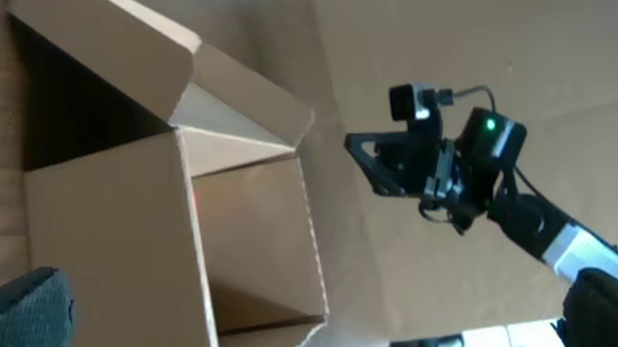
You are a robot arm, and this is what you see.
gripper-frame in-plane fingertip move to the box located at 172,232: Left by 0.069 m; down by 0.097 m.
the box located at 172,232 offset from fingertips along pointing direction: 0.140 m.
